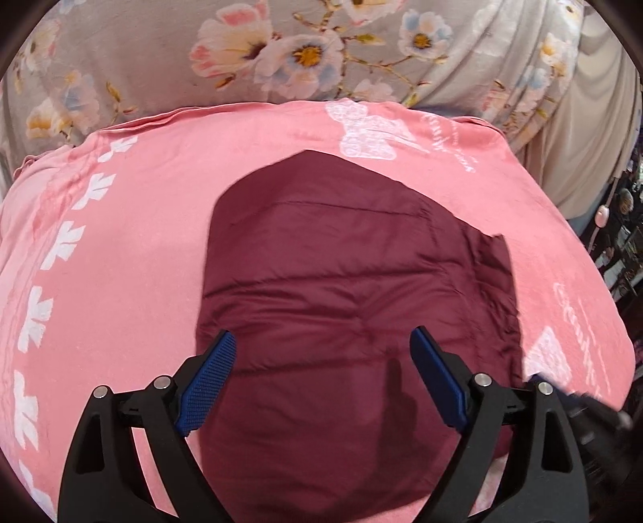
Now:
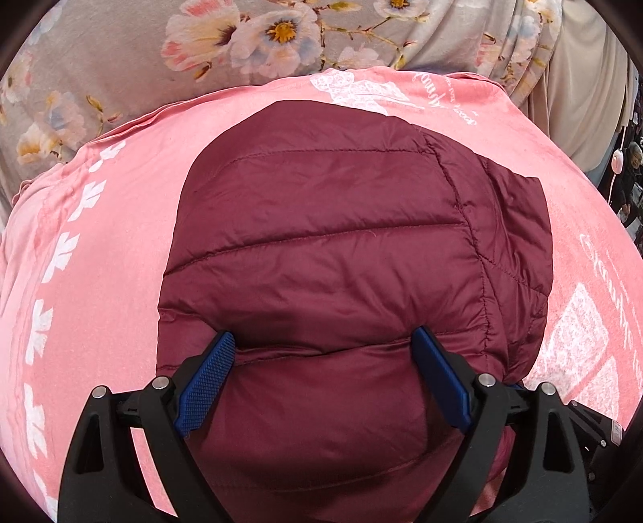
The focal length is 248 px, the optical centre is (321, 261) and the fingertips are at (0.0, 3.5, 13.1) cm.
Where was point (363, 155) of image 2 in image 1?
[376, 214]
